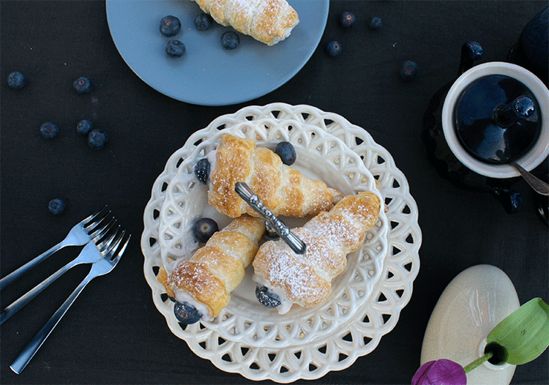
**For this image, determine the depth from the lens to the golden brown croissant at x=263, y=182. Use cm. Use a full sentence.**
The camera sees the golden brown croissant at x=263, y=182 at a depth of 41.2 cm.

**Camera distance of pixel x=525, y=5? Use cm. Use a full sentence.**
Looking through the camera, pixel x=525, y=5 is about 52.8 cm away.

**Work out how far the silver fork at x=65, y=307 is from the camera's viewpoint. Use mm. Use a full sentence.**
Relative to the camera, the silver fork at x=65, y=307 sits at a depth of 495 mm.

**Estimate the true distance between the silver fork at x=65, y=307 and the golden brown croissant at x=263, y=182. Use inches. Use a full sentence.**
The distance from the silver fork at x=65, y=307 to the golden brown croissant at x=263, y=182 is 8.8 in.

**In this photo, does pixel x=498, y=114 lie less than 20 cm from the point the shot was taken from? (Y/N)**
N

